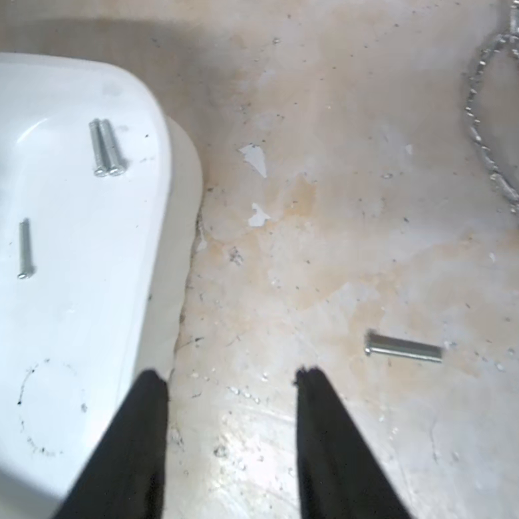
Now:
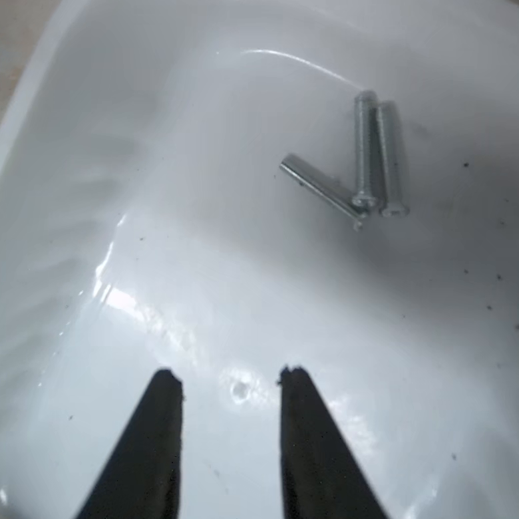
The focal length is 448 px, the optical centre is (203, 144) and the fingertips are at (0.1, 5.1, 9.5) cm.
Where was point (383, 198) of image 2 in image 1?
[109, 166]
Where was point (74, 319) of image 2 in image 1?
out of view
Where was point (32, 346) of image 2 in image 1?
out of view
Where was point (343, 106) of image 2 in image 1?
[85, 130]
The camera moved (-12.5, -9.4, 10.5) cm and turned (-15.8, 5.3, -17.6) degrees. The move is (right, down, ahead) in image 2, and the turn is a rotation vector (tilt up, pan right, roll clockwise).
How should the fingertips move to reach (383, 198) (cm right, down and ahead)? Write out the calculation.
In image 1: (109, 166)
Lens distortion: small
With the camera's turn undone = (109, 166) rotated by (15.8, -5.3, 17.6) degrees = (78, 3)
Parallax in x = 78 - 383 = -305 px
Pixels from centre = 78 - 203 = -125 px
Depth = (focal length · move right - pixels from centre · move ahead) / parallax = (448 · (-12.5) - (-125) · 10.5) / (-305) = (-5600 - (-1312.5)) / (-305) = -4287.5 / (-305) = 14.1 cm
Right of the camera = (x - centre x) · depth / focal length = (383 - 203) · 14.1 / 448 = 5.7 cm
Down from the camera = (y - centre y) · depth / focal length = (198 - 144) · 14.1 / 448 = 1.7 cm
Offset = (right, down, depth) - fingertips = (5.7, 1.7, 14.1) - (0.1, 5.1, 9.5) = (5.6, -3.4, 4.6) cm
Between the fingers? no
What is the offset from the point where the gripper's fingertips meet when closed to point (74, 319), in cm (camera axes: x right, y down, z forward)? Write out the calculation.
In image 1: out of view, so can't triangulate
Depth by eye ≈ 17.0 cm
Right of the camera ≈ -4.9 cm
Down from the camera ≈ 6.2 cm
Offset = (right, down, depth) - fingertips = (-4.9, 6.2, 17.0) - (0.1, 5.1, 9.5) = (-5.0, 1.1, 7.5) cm
Between the fingers? no
